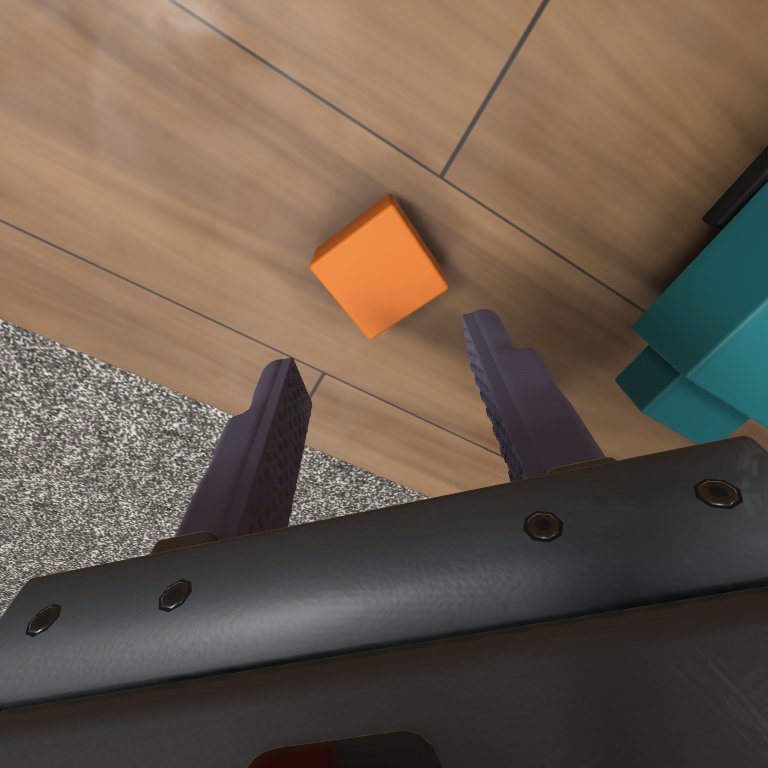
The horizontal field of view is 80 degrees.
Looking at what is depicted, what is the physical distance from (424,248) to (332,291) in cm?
5.0

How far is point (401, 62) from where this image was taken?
0.203 metres

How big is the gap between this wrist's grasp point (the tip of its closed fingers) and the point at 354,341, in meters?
0.126

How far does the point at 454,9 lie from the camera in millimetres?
193

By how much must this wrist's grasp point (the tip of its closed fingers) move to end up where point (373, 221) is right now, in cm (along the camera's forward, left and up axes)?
(5.7, 0.5, 6.7)

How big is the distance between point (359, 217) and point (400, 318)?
0.179 ft

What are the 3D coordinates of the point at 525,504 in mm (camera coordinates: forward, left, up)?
(61, -19, -16)

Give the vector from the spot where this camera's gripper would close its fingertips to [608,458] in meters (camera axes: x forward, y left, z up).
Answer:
(-0.074, -0.039, -0.020)

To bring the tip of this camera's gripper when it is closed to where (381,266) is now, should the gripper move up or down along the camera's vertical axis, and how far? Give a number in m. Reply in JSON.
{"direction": "up", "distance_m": 0.049}

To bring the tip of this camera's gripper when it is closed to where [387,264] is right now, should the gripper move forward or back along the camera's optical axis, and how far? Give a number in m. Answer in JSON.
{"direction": "forward", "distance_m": 0.068}

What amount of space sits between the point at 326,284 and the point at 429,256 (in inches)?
2.05

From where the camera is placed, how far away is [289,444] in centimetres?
12.7

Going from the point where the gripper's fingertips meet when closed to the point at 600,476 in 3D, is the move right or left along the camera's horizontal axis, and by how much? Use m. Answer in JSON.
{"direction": "right", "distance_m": 0.029}

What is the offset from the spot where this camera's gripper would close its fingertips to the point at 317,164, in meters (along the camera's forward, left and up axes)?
(0.071, 0.032, 0.100)

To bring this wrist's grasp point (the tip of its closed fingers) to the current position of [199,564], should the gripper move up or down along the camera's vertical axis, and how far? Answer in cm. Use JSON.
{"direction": "down", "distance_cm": 3.4}

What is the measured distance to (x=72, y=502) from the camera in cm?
152.0

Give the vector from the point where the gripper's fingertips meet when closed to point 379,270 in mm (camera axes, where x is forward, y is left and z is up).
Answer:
(69, 2, 47)

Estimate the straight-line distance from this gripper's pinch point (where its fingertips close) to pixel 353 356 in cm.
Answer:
13.0

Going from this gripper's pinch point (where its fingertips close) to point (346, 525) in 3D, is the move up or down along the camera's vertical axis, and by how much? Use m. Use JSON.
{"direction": "down", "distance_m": 0.028}

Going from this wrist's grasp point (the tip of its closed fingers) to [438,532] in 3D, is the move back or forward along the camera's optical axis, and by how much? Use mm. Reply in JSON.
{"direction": "back", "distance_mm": 92}
